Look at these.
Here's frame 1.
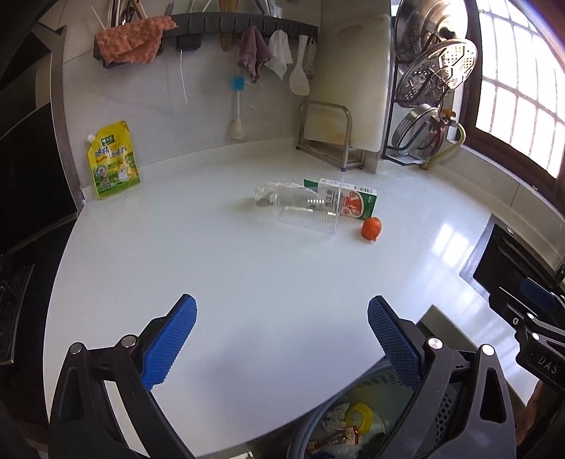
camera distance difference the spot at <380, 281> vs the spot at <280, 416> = 11.8 cm
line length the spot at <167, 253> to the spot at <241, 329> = 15.8 cm
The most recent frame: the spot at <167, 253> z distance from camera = 27.1 cm
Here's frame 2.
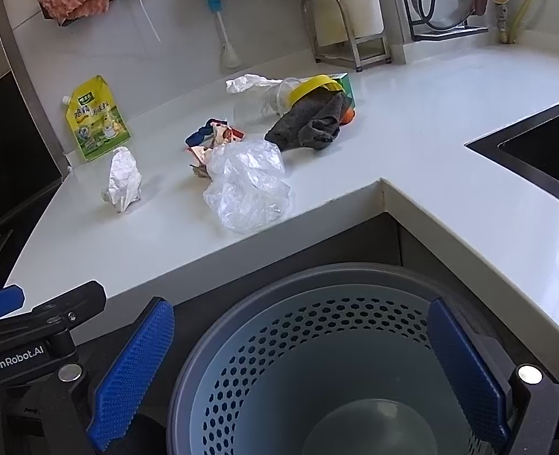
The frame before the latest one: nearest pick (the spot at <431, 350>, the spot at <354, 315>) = the spot at <431, 350>
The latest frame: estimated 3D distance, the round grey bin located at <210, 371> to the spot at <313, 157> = 24.0 cm
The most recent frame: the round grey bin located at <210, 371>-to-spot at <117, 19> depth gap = 31.1 cm
